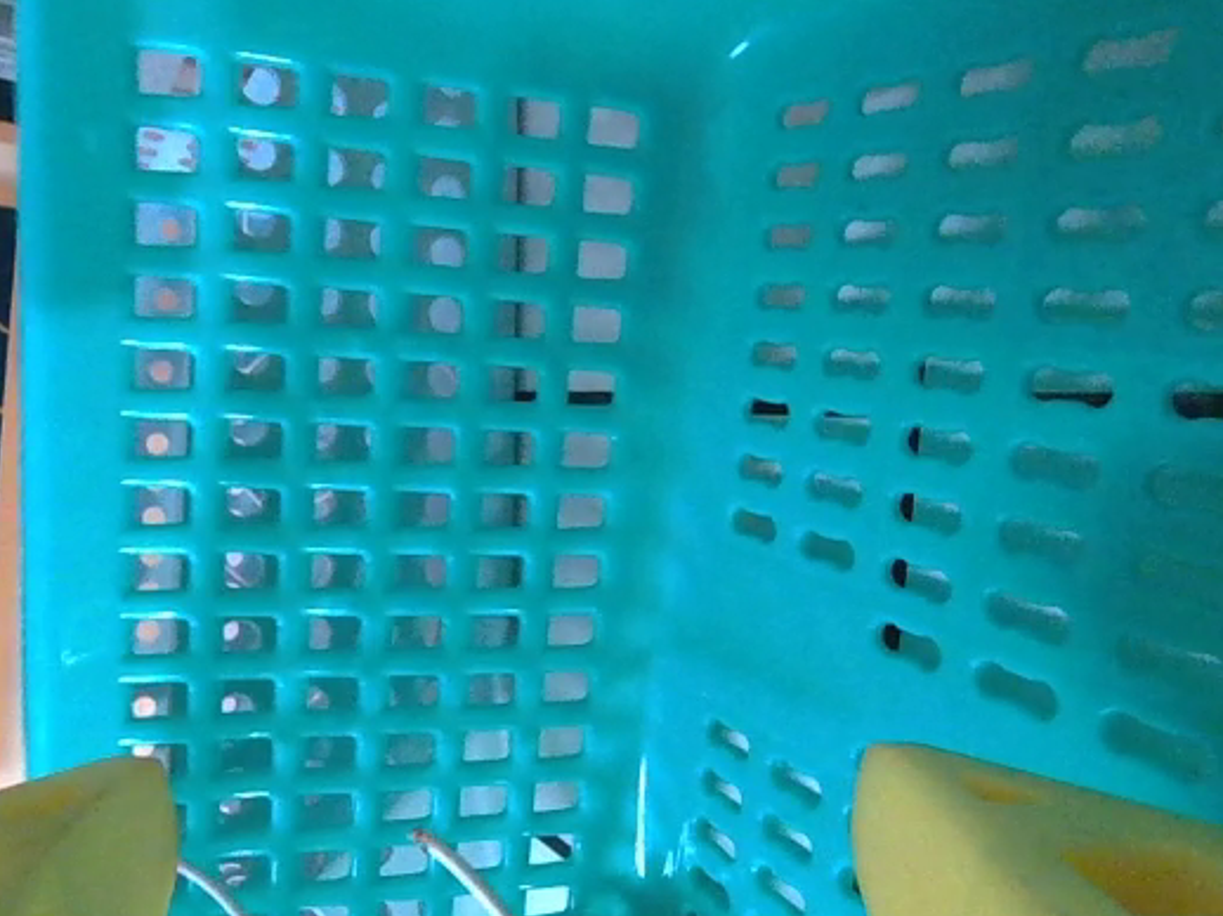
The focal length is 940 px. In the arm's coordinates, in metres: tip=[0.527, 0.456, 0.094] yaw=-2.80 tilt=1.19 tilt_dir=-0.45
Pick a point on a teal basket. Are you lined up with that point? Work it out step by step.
Teal basket: at (633, 338)
Spot straight below the gripper: (955, 768)
Error right in the image ≈ -0.048 m
Error up in the image ≈ 0.077 m
Image right, in the arm's axes = (cos(yaw), sin(yaw)) = (cos(-2.80), sin(-2.80)) = (-0.942, -0.335)
Image up, in the arm's axes = (-sin(yaw), cos(yaw)) = (0.335, -0.942)
Move = error right * image right + error up * image up = -0.048 * (-0.942, -0.335) + 0.077 * (0.335, -0.942) = (0.071, -0.056) m
Target = tip + move = (0.527, 0.456) + (0.071, -0.056) = (0.598, 0.400) m
Length of the move = sqrt(0.071^2 + (-0.056)^2) = 0.090 m
Lined up (within 0.02 m)? 0.090 >= 0.02, so no
